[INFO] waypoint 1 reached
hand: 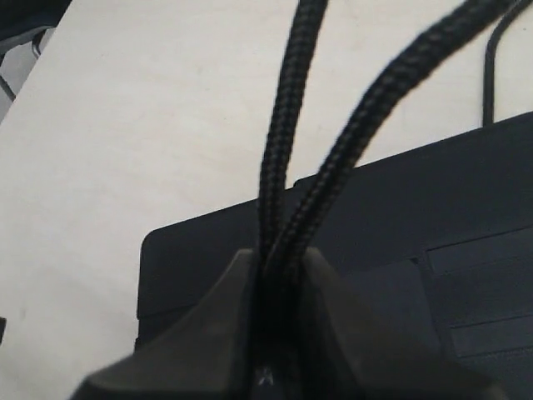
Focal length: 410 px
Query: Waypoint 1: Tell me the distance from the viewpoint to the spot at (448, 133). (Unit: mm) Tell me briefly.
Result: Around 295mm.
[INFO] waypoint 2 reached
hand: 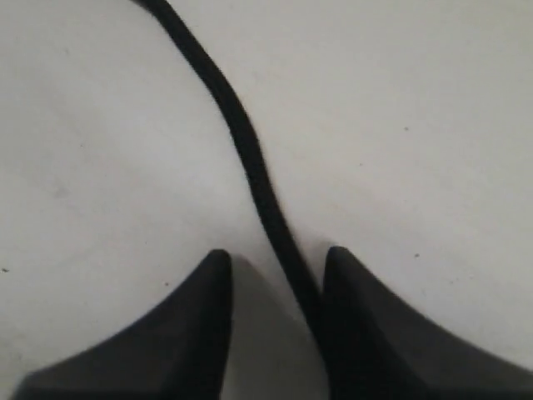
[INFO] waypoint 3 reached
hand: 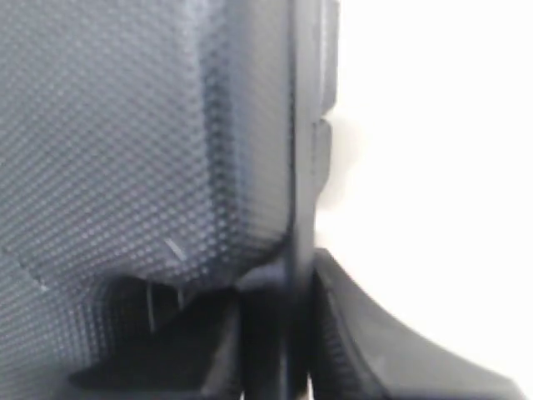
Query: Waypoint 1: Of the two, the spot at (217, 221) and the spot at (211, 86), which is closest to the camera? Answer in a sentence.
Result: The spot at (217, 221) is closer.
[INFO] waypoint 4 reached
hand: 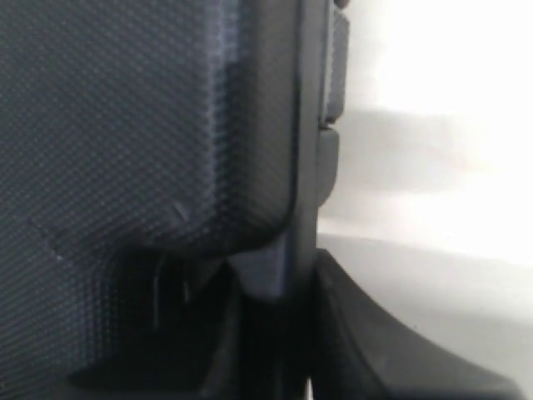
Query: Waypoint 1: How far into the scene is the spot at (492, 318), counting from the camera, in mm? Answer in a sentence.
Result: It's roughly 187mm from the lens.
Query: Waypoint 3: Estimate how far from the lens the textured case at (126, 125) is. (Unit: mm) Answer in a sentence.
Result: I'd estimate 77mm.
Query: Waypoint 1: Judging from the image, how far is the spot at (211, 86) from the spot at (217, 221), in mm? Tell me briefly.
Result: About 185mm.
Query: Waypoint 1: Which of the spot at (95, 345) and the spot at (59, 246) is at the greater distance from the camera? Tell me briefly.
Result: Looks like the spot at (59, 246).
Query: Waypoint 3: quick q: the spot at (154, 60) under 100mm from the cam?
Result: yes
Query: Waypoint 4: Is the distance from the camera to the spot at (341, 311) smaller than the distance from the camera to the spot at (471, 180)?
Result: yes
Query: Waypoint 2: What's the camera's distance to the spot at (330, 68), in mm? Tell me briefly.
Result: About 145mm.
